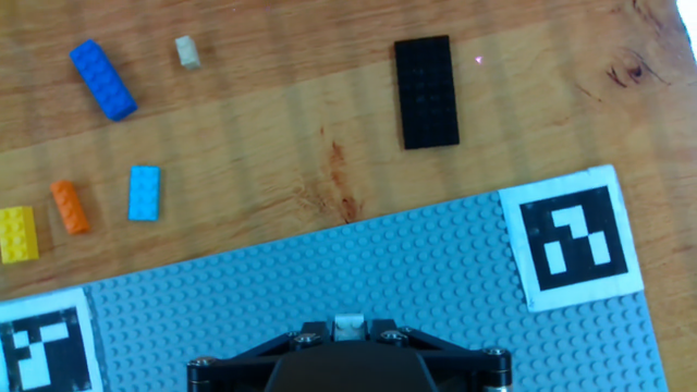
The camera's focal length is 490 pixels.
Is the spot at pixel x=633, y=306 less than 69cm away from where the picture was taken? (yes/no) yes
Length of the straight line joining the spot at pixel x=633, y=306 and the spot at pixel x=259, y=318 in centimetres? 21.3
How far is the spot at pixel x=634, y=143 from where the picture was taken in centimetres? 28.3
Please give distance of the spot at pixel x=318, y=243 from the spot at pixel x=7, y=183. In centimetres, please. 19.7
